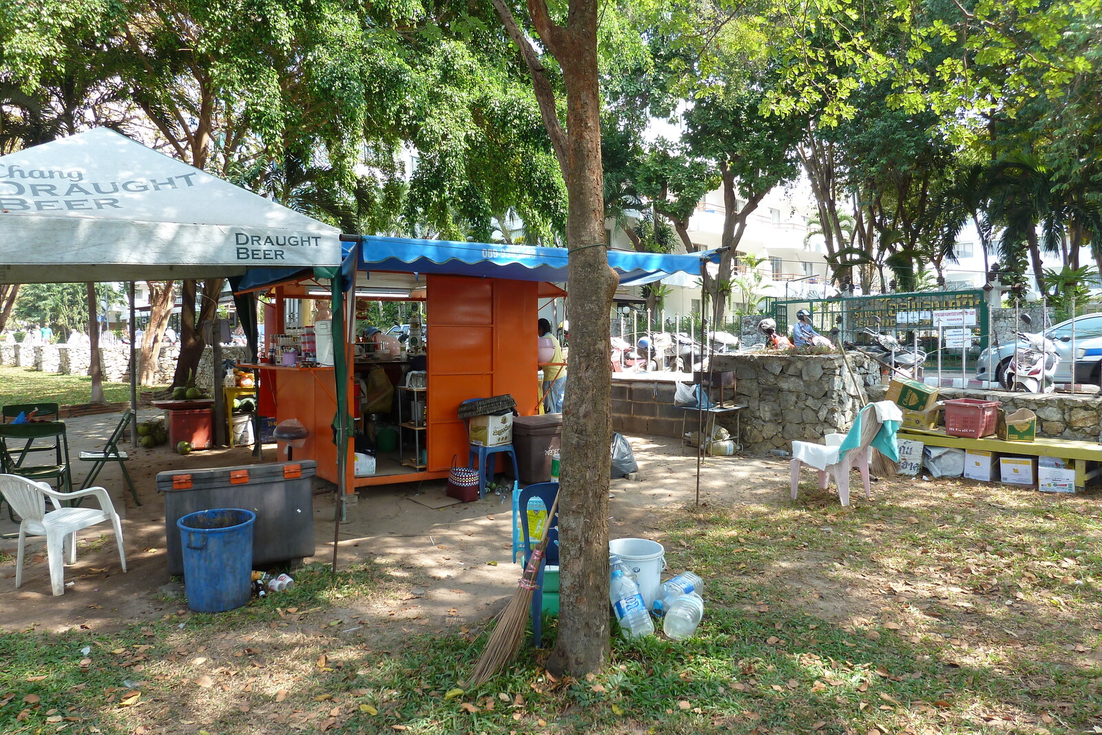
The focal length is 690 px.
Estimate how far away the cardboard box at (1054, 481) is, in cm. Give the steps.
Edges: (1037, 479), (1075, 479)
True span ≈ 37.8 cm
Span in pixels = 1075 − 1037 = 38 px
Distance from the camera = focal length × true span / span in pixels = 690 × 37.8 / 38 = 686.4 cm
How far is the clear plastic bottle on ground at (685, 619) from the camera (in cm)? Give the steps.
Edges: (695, 592), (671, 638)
True span ≈ 28.2 cm
Span in pixels = √((695 − 671)² + (638 − 592)²) = 52 px
Distance from the camera = focal length × true span / span in pixels = 690 × 28.2 / 52 = 374.2 cm
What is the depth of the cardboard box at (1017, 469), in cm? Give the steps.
Edges: (1000, 471), (1036, 471)
True span ≈ 38.4 cm
Span in pixels = 1036 − 1000 = 36 px
Distance from the camera = focal length × true span / span in pixels = 690 × 38.4 / 36 = 736.0 cm
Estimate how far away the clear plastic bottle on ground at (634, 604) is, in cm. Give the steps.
Edges: (614, 570), (641, 636)
True span ≈ 38.0 cm
Span in pixels = √((641 − 614)² + (636 − 570)²) = 71 px
Distance from the camera = focal length × true span / span in pixels = 690 × 38.0 / 71 = 369.3 cm
